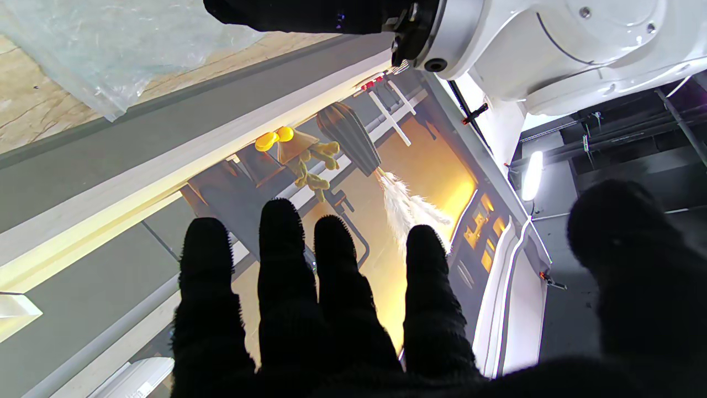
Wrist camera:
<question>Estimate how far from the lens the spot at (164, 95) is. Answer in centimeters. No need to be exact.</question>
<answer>Roughly 49 centimetres.</answer>
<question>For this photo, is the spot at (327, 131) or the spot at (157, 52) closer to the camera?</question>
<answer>The spot at (157, 52).</answer>
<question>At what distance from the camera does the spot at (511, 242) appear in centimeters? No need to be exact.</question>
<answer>Roughly 110 centimetres.</answer>
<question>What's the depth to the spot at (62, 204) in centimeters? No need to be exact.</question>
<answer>Roughly 37 centimetres.</answer>
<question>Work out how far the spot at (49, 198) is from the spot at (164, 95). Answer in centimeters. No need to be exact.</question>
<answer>Roughly 22 centimetres.</answer>
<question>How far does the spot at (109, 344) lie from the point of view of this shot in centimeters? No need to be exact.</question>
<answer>Roughly 36 centimetres.</answer>
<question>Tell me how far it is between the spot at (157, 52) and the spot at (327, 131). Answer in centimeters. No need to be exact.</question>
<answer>Roughly 38 centimetres.</answer>
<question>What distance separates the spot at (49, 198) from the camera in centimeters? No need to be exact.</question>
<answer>Roughly 37 centimetres.</answer>
